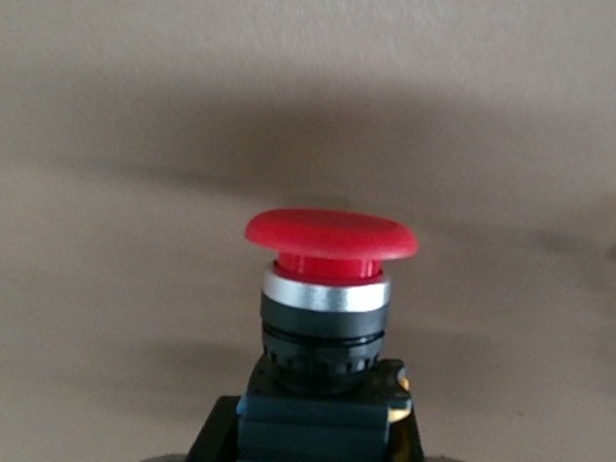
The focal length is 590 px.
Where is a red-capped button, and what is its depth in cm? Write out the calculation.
Position in the image: (327, 247)
Edges: (252, 243), (415, 250)
Span in pixels = sqrt((415 - 252)^2 + (250 - 243)^2) = 163 px
Actual span ≈ 3.9 cm
Depth = focal length * actual span / span in pixels = 590 * 3.9 / 163 = 14.1 cm
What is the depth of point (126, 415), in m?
0.21
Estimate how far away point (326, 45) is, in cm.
17.5
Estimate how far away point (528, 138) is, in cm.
18.4
